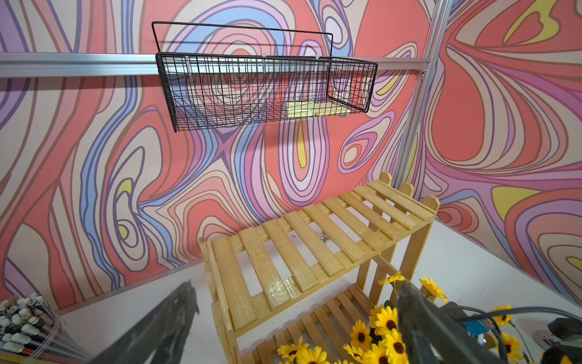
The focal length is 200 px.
From the fingertips, the distance to the top tier at [249, 311] comes to 9.5 cm.
